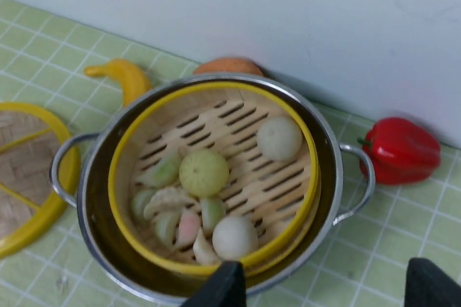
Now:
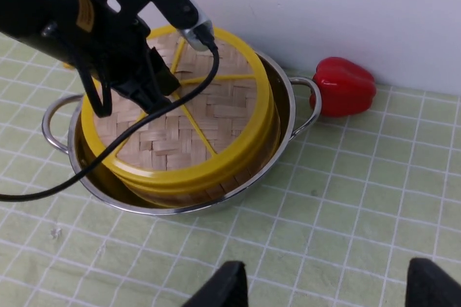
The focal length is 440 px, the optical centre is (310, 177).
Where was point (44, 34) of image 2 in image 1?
moved
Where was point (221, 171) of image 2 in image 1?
[249, 259]
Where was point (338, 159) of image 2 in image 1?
[383, 235]
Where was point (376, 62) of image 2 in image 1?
[444, 123]
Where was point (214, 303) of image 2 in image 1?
on the gripper
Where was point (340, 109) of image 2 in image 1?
[394, 176]
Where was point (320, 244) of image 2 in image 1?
out of view
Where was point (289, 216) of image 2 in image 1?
[320, 302]
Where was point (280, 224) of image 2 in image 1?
out of view
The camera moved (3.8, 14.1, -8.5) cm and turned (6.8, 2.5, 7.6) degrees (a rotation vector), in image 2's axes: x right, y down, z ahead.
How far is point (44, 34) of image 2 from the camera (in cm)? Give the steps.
Same point in image 1: it moved, so can't triangulate
Depth ≈ 31.1 cm
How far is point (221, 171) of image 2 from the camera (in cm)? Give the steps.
Same point in image 1: (249, 259)
Lens distortion: small
Corrected for the turn = (249, 259) rotated by (-6.8, -2.5, -7.6) degrees = (243, 324)
Disparity in y = 324 - 171 = 153 px
Pixels from centre = 324 - 177 = 147 px
Depth = (focal length * move down - pixels from centre * move ahead) / disparity = (440 * 14.1 - 147 * (-8.5)) / 153 = (6204 - (-1249.5)) / 153 = 7453.5 / 153 = 48.7 cm
